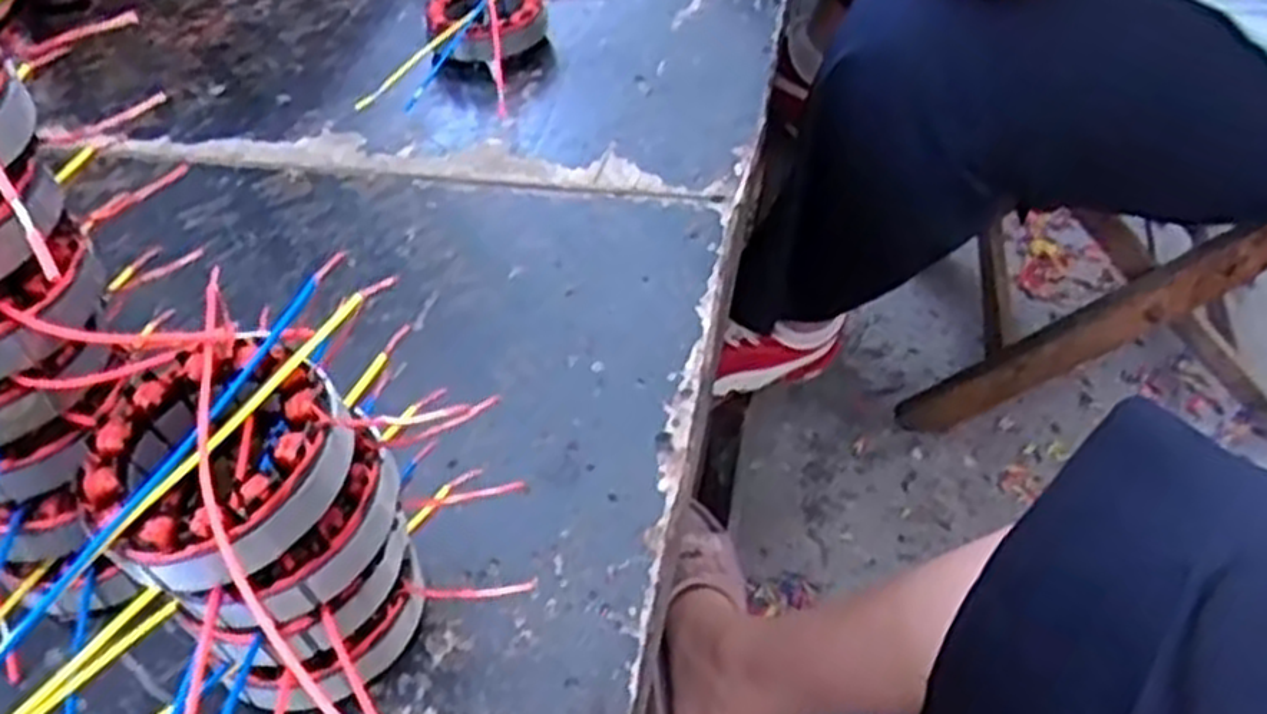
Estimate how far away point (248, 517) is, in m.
0.336
